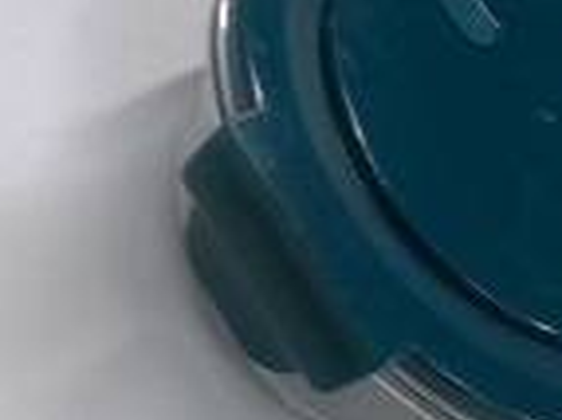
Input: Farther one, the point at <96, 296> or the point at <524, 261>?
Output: the point at <96, 296>
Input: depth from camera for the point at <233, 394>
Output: The depth is 20.2 centimeters.
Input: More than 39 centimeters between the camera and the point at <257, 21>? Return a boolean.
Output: false
